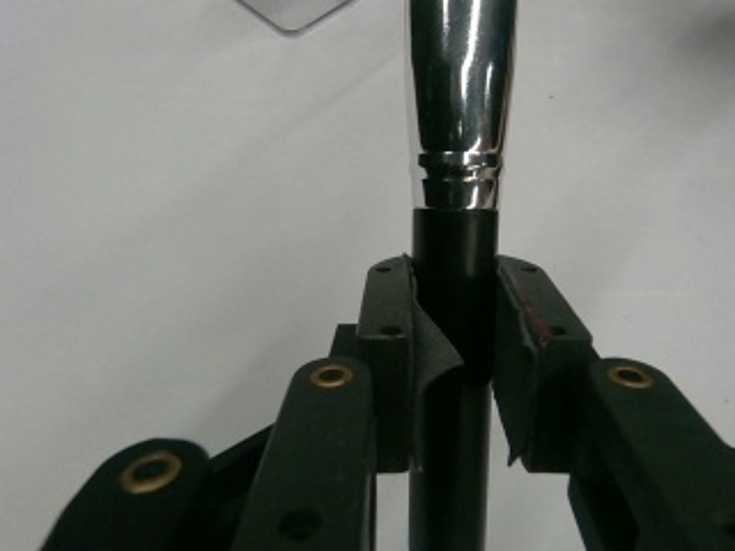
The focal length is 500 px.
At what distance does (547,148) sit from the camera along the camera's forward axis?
0.236 m

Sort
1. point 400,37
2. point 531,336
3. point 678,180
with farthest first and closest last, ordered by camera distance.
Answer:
1. point 400,37
2. point 678,180
3. point 531,336

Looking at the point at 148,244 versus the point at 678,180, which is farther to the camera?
the point at 678,180

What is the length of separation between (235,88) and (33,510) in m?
0.184

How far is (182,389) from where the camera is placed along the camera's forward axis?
177 millimetres

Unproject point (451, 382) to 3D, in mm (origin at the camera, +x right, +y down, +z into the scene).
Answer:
(15, 18, 85)

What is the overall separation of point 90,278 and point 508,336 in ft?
0.558

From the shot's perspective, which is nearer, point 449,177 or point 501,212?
point 449,177

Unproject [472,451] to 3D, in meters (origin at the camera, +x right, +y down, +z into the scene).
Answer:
(0.019, 0.032, 0.089)

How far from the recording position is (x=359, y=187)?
0.219m

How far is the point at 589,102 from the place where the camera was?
25.2cm

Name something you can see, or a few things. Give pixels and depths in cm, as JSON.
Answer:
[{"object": "shiny silver ferrule", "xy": [460, 104], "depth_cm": 7.7}, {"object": "black handle", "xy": [451, 334], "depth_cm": 8.6}]

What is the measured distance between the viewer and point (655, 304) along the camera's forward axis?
201 millimetres

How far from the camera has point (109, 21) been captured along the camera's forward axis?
0.835 feet

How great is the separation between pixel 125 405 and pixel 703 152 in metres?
0.283

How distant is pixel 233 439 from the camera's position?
0.170 metres

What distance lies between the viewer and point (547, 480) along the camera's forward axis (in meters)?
0.168

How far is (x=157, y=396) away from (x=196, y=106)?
0.132m
